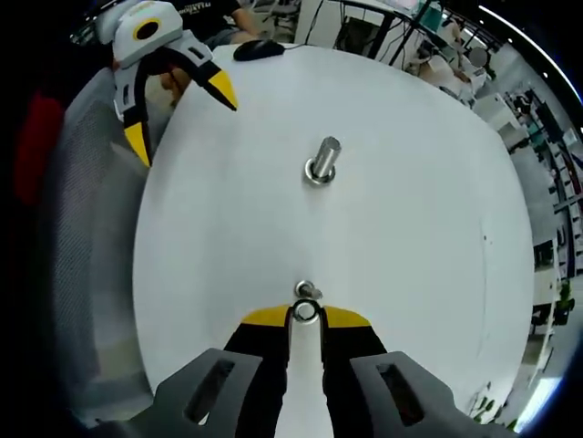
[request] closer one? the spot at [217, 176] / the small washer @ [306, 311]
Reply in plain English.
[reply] Comparing the spot at [217, 176] and the small washer @ [306, 311], the smaller distance from the camera belongs to the small washer @ [306, 311].
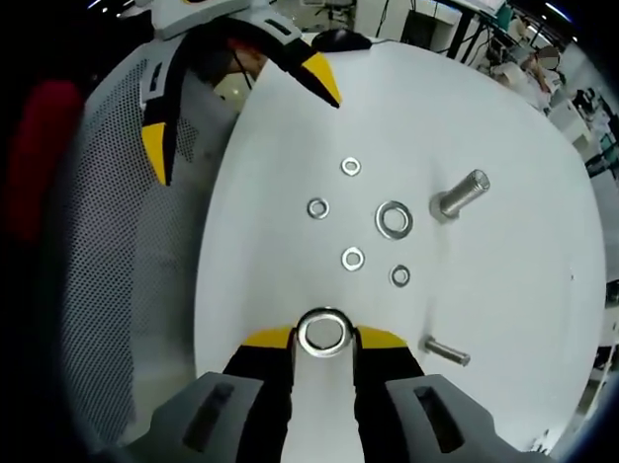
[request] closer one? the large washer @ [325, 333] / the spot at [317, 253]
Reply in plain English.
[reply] Comparing the large washer @ [325, 333] and the spot at [317, 253], the smaller distance from the camera belongs to the large washer @ [325, 333].
